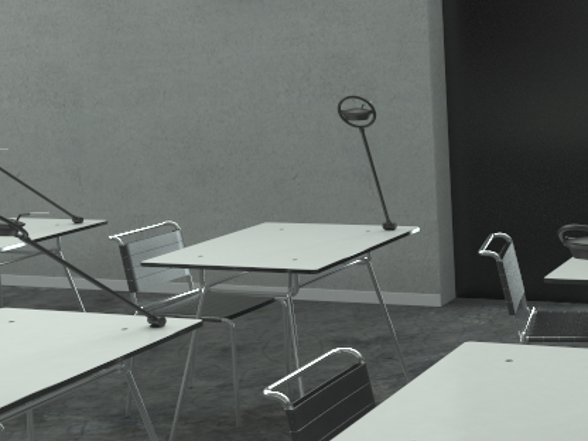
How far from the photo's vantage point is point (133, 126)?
7.10 metres

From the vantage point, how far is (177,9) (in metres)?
6.85

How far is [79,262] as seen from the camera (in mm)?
7438

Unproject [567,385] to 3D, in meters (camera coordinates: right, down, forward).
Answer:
(0.59, 0.35, 2.68)

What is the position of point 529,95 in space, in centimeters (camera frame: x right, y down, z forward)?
(119, -63, 624)

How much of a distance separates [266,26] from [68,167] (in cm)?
154

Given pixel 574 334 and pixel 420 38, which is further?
pixel 420 38

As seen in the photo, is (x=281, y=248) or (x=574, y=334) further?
(x=281, y=248)

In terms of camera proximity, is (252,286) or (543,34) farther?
(252,286)

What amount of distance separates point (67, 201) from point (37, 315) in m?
3.77

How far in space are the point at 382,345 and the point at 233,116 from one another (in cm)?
171

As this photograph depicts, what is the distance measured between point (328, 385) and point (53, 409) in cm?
253

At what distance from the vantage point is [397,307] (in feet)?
21.3

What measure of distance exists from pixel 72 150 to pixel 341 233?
9.52 feet

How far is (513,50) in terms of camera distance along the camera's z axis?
20.5 ft

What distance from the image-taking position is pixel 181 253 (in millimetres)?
4602

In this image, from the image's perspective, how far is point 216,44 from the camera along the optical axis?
6769 millimetres

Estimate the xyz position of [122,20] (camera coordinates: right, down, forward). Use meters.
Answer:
(-0.95, -1.11, 7.02)

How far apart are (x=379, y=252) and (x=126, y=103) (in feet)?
5.57

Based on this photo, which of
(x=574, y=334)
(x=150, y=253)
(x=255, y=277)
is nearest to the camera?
(x=574, y=334)

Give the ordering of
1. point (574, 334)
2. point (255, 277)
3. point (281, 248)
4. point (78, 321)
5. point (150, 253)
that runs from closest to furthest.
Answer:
point (78, 321), point (574, 334), point (281, 248), point (150, 253), point (255, 277)

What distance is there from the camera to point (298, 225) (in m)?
5.12

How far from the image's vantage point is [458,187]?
21.3 feet
